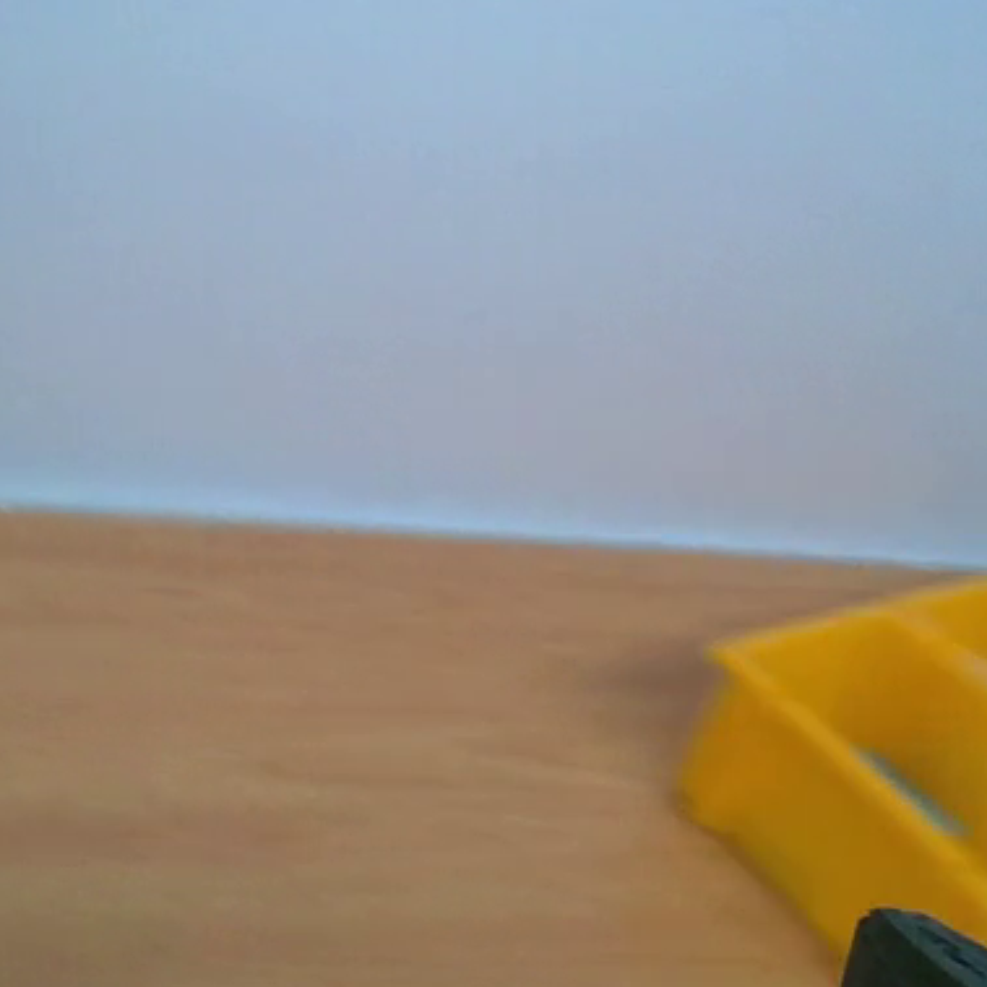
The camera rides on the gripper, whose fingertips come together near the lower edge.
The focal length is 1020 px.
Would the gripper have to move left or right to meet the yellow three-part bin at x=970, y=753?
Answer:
right
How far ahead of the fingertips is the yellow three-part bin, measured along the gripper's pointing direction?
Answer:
I'd say 11.8 inches.
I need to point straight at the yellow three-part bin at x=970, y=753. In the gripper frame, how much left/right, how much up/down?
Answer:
The gripper should go 10.2 inches right and 6.9 inches down.
